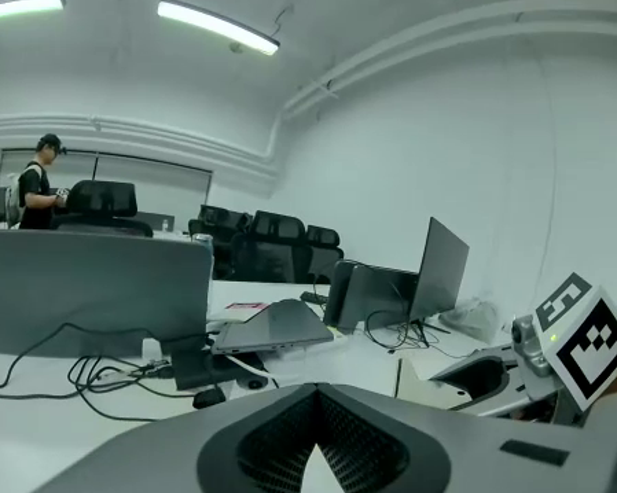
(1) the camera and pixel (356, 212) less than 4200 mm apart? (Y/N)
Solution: Y.
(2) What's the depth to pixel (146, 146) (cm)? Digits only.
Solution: 249.5
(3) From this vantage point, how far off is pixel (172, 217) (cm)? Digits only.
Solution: 278.8
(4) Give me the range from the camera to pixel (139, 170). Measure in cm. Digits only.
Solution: 263.4
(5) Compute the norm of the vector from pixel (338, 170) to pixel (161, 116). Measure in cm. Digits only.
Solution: 257.7
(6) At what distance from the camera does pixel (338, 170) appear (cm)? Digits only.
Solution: 238.5
